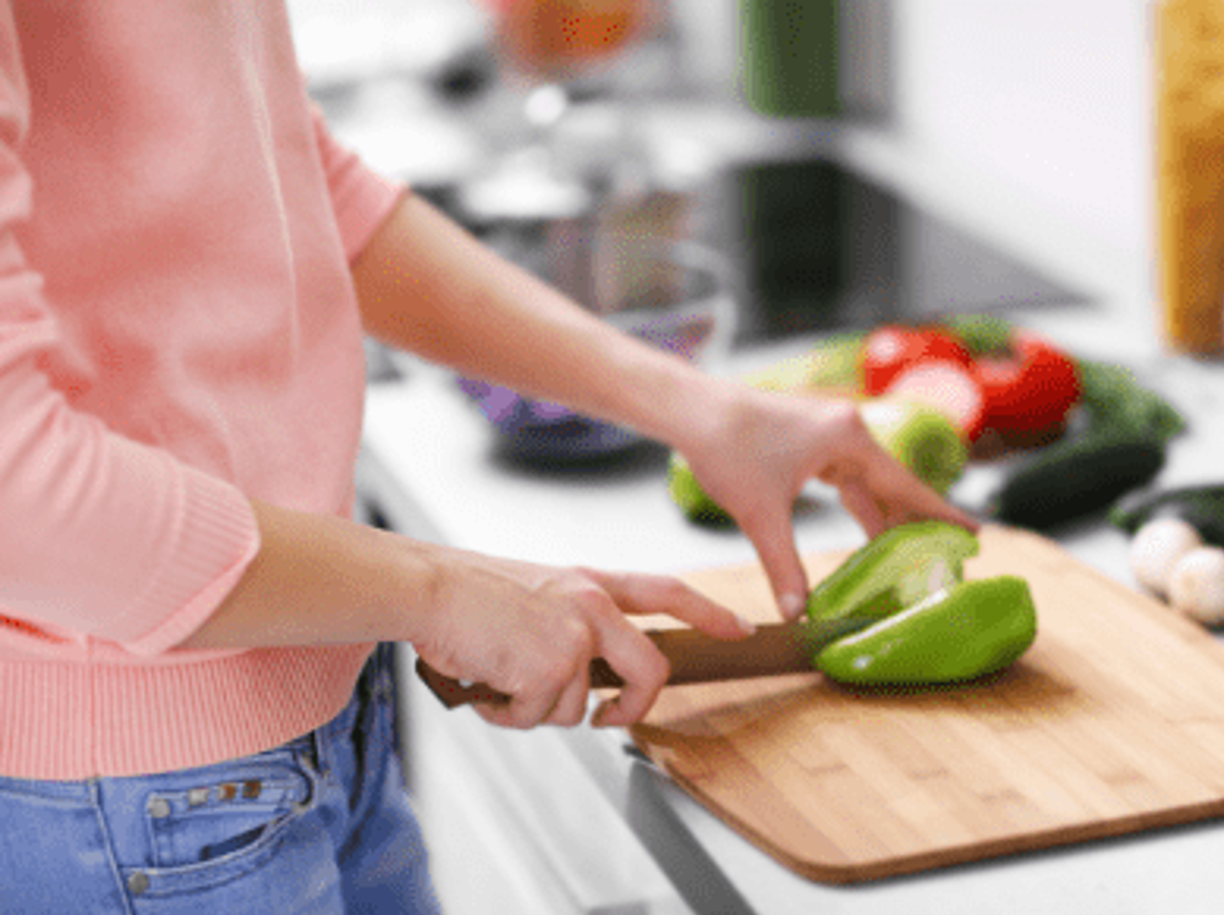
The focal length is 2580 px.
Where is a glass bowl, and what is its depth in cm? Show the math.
Position in the image: (634, 306)
Edge pixels: (505, 451), (703, 246)
Apparent size = √((703 − 505)² + (451 − 246)²) = 285 px
Real size ≈ 18.3 cm
Depth = focal length × real size ÷ apparent size = 2580 × 18.3 ÷ 285 = 165.7 cm
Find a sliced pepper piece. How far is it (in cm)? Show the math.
Position in the image: (939, 636)
Edge pixels: (822, 671), (1036, 611)
Apparent size = √((1036 − 822)² + (671 − 611)²) = 222 px
Real size ≈ 9.8 cm
Depth = focal length × real size ÷ apparent size = 2580 × 9.8 ÷ 222 = 113.9 cm
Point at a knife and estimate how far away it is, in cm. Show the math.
Position in the image: (690, 658)
Edge pixels: (432, 690), (876, 621)
Apparent size = √((876 − 432)² + (690 − 621)²) = 449 px
Real size ≈ 19.9 cm
Depth = focal length × real size ÷ apparent size = 2580 × 19.9 ÷ 449 = 114.3 cm
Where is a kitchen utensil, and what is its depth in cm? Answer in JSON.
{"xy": [995, 740], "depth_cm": 109.7}
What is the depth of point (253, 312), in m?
1.019
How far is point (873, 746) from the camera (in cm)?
109.3
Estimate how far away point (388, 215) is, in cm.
122.3
